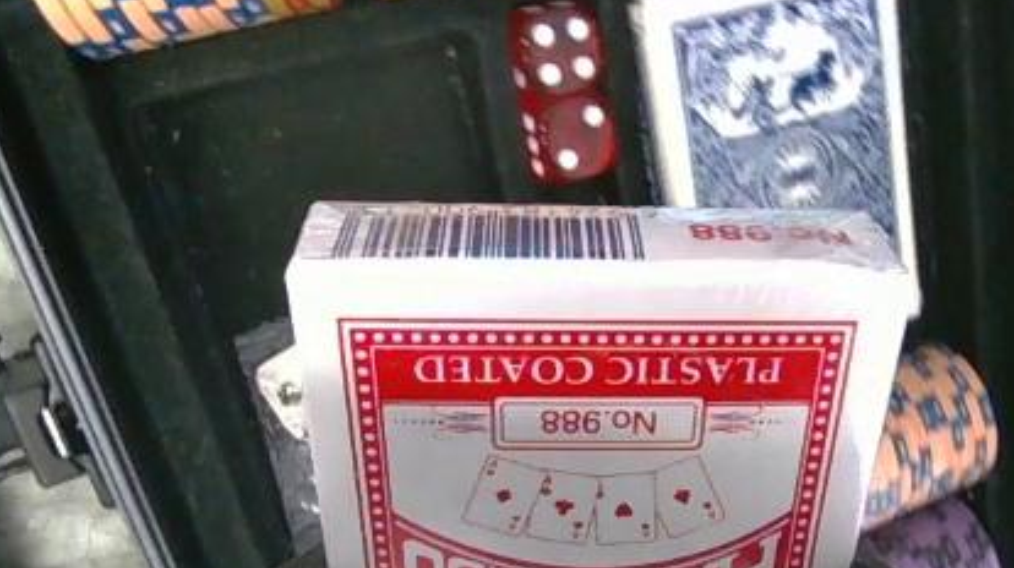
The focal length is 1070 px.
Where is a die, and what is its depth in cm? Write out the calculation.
Pixel: (552, 30)
Opposite edges: (549, 4), (564, 93)
Span in the image = sqrt((564 - 549)^2 + (93 - 4)^2) = 90 px
Real span: about 1.8 cm
Depth = focal length * real span / span in the image = 1070 * 1.8 / 90 = 21.4 cm
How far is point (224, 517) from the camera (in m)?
0.204
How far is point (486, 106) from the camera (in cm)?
21.8
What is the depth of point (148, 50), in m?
0.187
